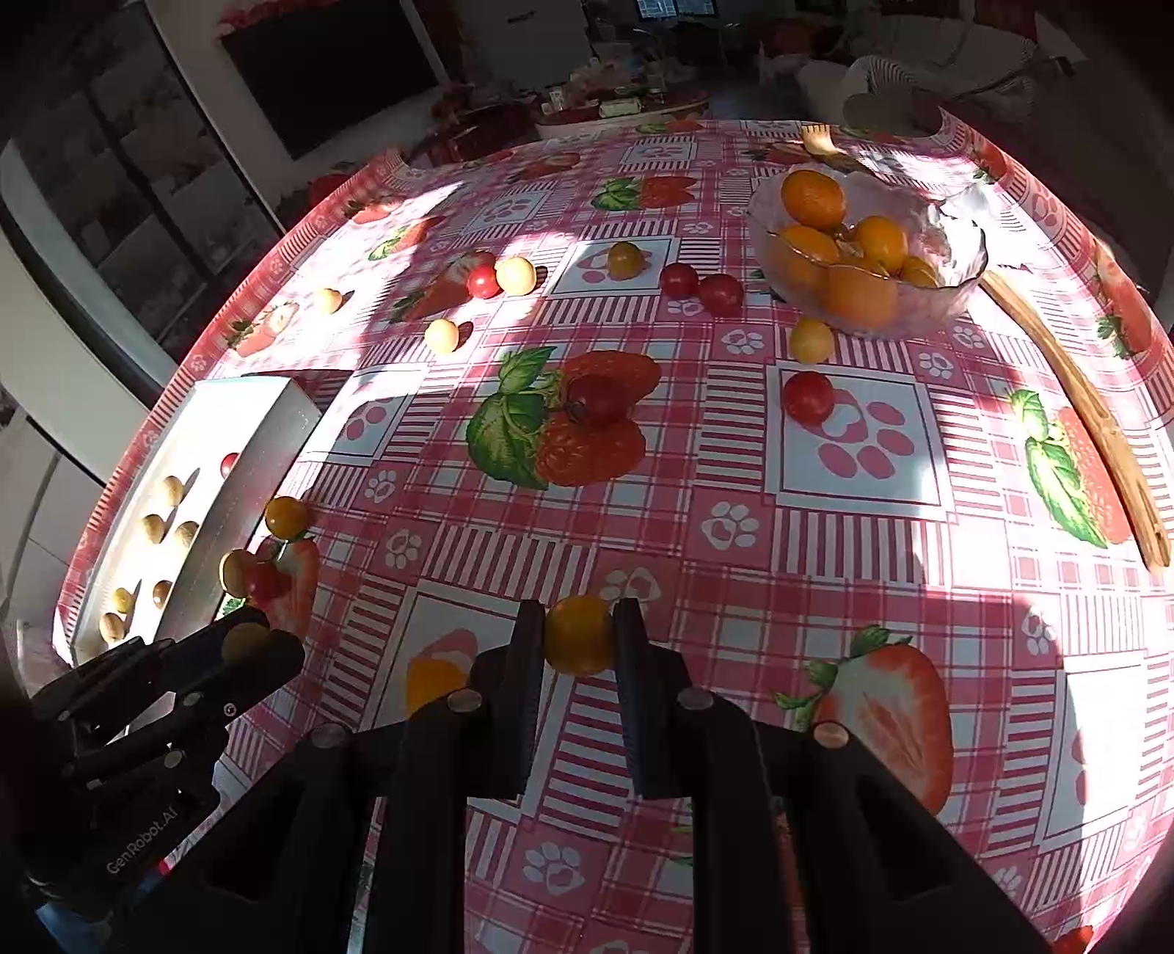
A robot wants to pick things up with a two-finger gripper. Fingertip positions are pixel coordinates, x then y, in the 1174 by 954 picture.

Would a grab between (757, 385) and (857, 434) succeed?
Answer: Yes

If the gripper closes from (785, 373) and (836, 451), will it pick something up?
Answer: Yes

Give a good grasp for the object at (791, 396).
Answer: [[759, 415], [854, 406]]

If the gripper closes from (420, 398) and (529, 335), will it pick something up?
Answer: No

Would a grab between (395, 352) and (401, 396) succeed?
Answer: No

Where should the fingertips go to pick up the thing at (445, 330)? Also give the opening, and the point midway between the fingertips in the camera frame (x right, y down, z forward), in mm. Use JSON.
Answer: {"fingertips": [[398, 371], [496, 315]], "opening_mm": 65, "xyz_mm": [-73, -90, 238]}

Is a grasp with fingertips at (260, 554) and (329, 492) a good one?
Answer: No

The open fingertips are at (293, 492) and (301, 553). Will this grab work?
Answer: Yes

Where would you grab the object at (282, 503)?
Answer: [[283, 494], [305, 559]]

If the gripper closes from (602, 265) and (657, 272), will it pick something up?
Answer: Yes

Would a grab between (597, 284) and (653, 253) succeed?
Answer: Yes

